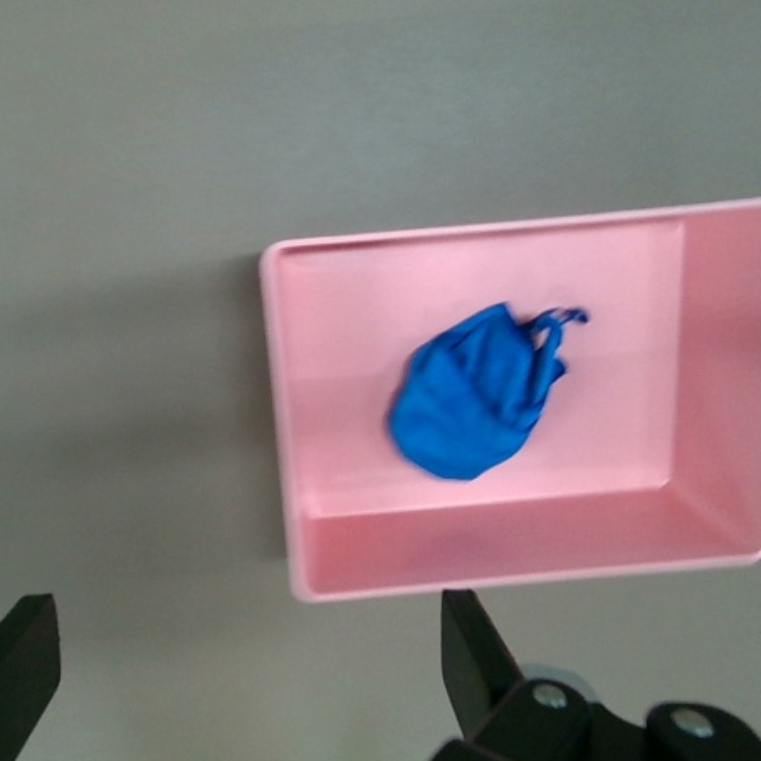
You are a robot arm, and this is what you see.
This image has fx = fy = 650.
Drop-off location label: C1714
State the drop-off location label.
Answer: The drop-off location label is C1714.
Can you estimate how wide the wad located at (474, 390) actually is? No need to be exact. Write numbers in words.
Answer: Ninety-seven millimetres.
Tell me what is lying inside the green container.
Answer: The container is actually pink, and a crumpled blue fabric bundle is lying inside it.
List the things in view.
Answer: Blue fabric bundle, pink bin, black gripper fingers, grey surface.
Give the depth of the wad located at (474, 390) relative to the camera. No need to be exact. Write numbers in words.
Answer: Four hundred eighty-four millimetres.
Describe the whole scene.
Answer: A pink rectangular bin sits on a plain greyish surface, with a crumpled blue fabric bundle inside it. The bin runs off the right side of the view and casts a soft shadow to its left. Black gripper fingers show along the bottom edge.
